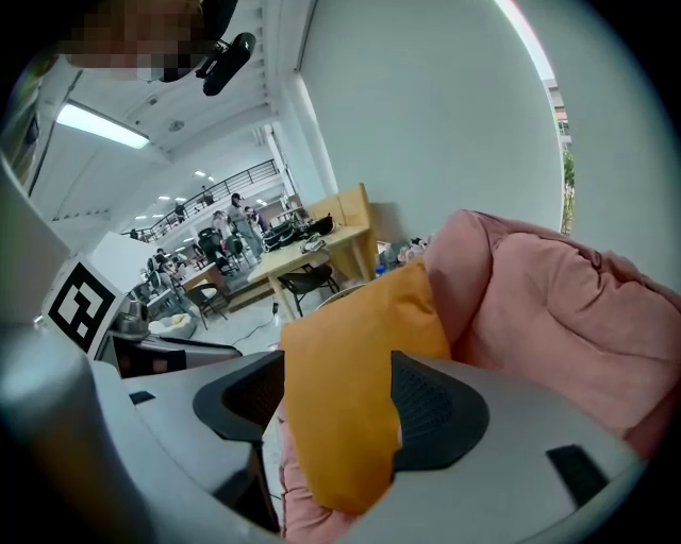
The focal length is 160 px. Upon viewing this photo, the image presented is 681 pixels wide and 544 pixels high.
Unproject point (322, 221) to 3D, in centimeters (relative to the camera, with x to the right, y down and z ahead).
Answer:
(-12.6, -36.0, 107.4)

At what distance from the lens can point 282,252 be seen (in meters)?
1.07

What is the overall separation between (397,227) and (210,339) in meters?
2.47

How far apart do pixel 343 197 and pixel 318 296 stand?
1.07 m

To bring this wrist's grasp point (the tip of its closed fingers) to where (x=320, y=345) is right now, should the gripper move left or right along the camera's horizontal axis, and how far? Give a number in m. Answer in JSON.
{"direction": "left", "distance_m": 0.029}

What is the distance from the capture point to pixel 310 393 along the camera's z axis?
0.787ft

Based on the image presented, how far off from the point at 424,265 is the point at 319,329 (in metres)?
0.22

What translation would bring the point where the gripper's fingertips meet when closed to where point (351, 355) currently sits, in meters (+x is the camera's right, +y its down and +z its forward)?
(0.023, 0.072, 0.124)

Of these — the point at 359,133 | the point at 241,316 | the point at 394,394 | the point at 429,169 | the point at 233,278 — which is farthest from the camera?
the point at 233,278

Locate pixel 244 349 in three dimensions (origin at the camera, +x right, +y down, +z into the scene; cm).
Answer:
(-94.6, 73.7, 134.9)

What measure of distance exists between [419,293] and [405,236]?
0.90 metres

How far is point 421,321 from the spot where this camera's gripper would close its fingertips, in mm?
164

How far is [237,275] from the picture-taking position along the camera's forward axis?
2797 mm

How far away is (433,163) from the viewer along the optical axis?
59.2 cm

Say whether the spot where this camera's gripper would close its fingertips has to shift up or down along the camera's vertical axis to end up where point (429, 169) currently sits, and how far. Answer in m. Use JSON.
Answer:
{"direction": "up", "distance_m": 0.549}

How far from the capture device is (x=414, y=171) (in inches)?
28.01

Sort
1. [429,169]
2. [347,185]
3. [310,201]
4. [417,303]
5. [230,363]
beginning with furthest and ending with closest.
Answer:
[310,201] > [347,185] > [429,169] > [417,303] > [230,363]

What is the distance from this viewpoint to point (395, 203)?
965mm

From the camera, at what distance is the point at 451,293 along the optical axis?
26.2cm

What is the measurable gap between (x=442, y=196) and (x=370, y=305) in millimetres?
720

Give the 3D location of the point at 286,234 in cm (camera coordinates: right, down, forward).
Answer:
(-44.8, -32.6, 126.8)

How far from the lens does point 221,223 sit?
9.296 ft

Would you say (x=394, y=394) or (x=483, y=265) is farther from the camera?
(x=483, y=265)

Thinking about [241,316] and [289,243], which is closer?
[289,243]

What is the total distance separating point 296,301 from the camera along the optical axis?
49.80 inches

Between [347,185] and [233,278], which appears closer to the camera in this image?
[347,185]

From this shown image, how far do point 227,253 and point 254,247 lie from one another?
71.6 centimetres
